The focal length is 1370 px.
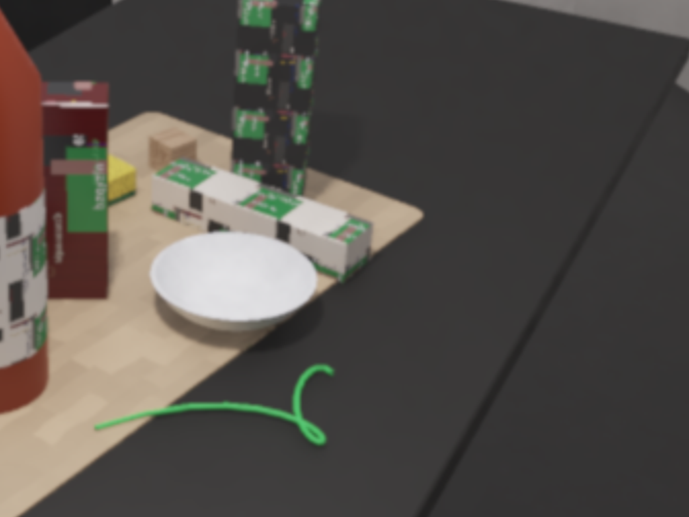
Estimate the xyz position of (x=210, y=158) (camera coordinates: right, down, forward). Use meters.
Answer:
(-0.128, -0.095, 1.293)

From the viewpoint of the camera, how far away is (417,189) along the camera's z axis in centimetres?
128.0

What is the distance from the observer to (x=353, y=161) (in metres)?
1.32

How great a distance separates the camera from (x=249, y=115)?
1.17 m

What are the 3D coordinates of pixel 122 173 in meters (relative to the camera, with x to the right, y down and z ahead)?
(-0.196, -0.075, 1.193)

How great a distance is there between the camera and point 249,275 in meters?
1.10

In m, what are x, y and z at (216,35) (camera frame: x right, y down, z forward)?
(-0.147, -0.256, 1.567)

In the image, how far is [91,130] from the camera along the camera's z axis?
39.00 inches

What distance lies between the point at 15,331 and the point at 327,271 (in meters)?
0.30

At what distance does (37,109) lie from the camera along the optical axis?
853 millimetres

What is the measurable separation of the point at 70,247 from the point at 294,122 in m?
0.24

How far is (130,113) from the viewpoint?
4.493 ft

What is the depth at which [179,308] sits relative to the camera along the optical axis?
101.6cm

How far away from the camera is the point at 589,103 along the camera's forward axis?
1.49 metres
